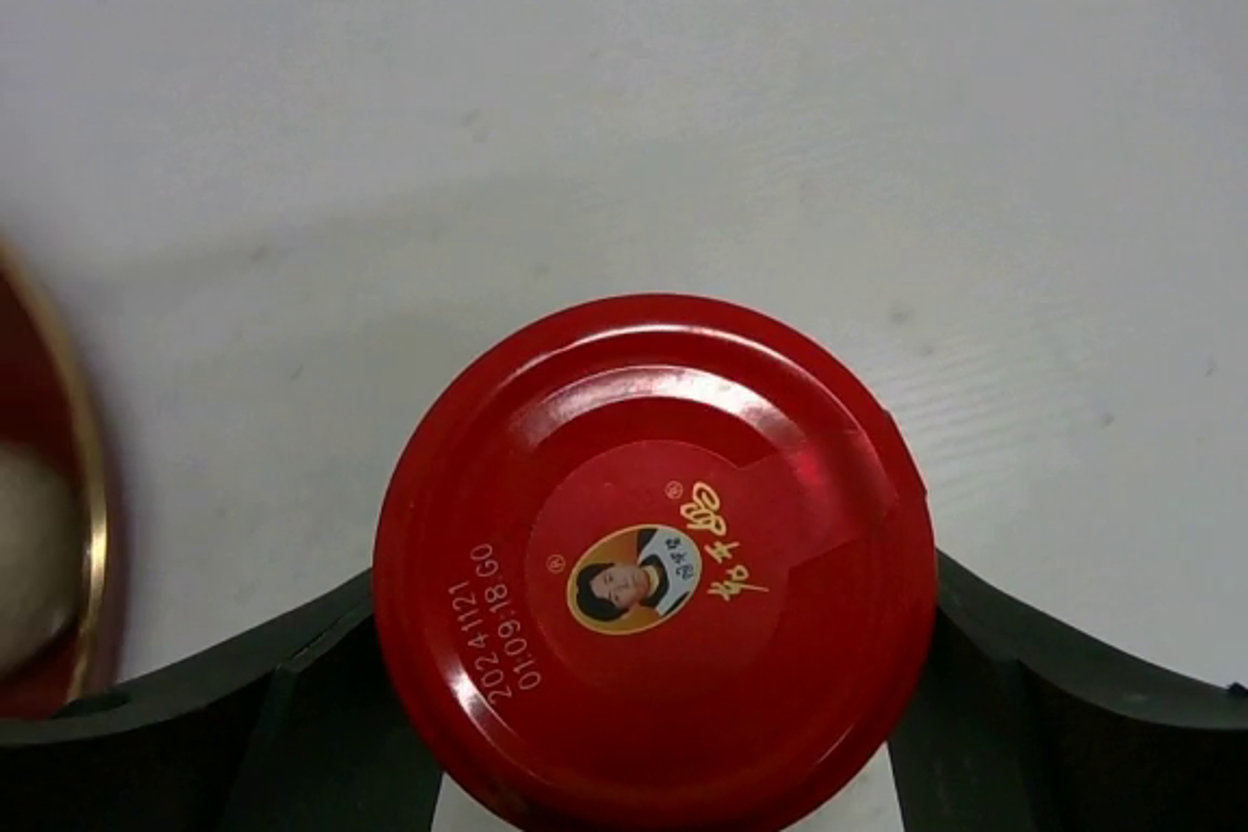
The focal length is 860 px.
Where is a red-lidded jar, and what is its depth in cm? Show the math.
Position in the image: (657, 583)
Edges: (404, 703), (906, 452)
Size in the image = √((906 - 404)² + (703 - 452)²) = 561 px
Actual size ≈ 6.2 cm
Depth = focal length × actual size / size in the image = 860 × 6.2 / 561 = 9.5 cm
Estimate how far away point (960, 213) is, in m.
0.265
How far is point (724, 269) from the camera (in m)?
0.257
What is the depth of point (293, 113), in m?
0.267
